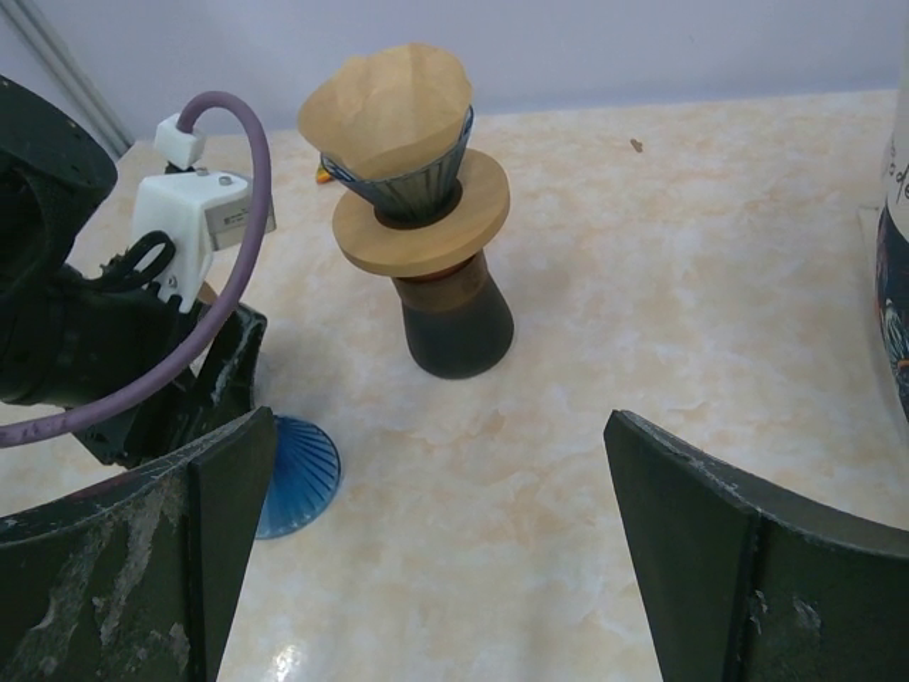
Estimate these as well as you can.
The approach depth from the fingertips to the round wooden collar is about 18.8 centimeters.
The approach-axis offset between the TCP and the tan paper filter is 21.9 centimeters.
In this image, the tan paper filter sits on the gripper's left.
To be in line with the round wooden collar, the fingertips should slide 4.2 centimeters left.
